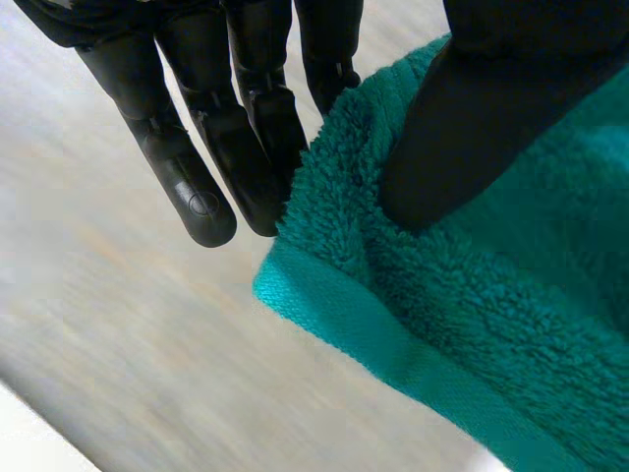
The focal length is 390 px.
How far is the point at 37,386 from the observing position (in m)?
0.525

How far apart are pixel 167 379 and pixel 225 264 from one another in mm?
174

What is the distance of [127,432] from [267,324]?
0.783 ft

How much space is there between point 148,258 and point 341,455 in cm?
37.3

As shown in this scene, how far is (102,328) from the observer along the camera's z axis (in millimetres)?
529

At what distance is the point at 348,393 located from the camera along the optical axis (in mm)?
512

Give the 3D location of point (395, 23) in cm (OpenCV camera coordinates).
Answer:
(11.6, -31.4, 55.7)

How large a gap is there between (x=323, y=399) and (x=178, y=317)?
226mm

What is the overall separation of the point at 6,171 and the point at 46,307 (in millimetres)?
207

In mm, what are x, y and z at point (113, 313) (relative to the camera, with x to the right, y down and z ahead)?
(-279, 102, 530)

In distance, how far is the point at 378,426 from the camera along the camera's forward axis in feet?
1.664

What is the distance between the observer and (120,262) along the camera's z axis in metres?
0.536

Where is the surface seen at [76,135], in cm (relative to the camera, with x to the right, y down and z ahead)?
(-34.7, -15.1, 55.5)

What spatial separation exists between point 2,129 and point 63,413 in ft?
1.366

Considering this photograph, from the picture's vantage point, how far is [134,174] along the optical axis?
0.547 metres

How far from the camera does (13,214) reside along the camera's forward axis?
0.548 m

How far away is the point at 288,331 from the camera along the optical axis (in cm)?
52.1

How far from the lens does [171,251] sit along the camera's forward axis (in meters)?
0.535
